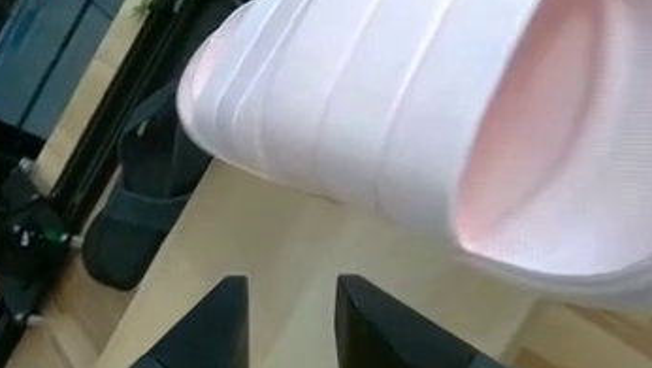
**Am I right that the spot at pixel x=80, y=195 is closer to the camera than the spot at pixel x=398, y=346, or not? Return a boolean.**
False

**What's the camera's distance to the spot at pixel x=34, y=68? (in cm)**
Approximately 295.9 centimetres

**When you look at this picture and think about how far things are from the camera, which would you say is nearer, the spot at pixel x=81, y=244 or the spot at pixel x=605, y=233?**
The spot at pixel x=605, y=233

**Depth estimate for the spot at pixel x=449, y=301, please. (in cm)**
Approximately 24.8 centimetres

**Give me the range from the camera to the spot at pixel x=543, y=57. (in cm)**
Approximately 18.1 centimetres

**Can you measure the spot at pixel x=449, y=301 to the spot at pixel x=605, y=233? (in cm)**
Approximately 9.5 centimetres

